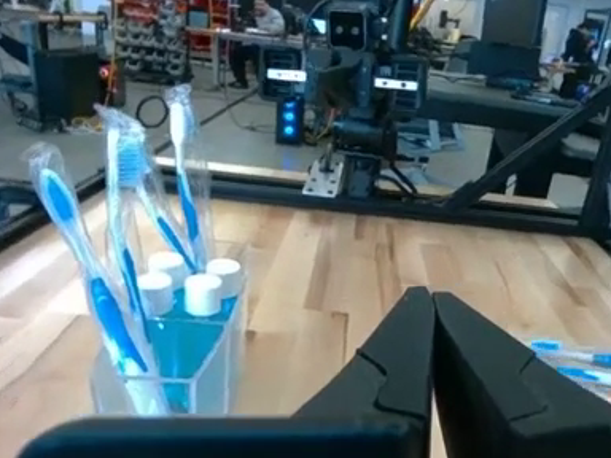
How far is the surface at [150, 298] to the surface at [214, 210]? Straight-line distance, the surface at [150, 298] to the surface at [214, 210]: 42.8cm.
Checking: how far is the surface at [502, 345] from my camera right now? The camera is separated from the surface at [502, 345] by 7.5cm.
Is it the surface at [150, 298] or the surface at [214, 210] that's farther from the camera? In this photo, of the surface at [150, 298] and the surface at [214, 210], the more distant one is the surface at [214, 210].
